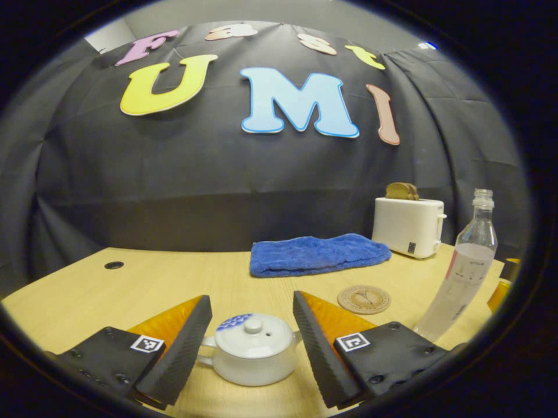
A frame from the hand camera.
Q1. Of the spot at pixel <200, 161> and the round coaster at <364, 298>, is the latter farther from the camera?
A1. no

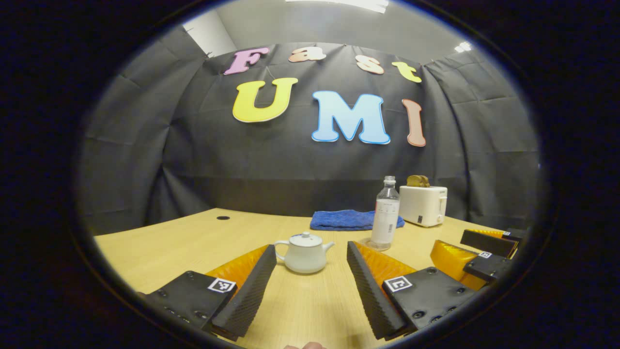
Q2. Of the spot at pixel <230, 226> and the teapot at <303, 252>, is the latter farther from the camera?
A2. no

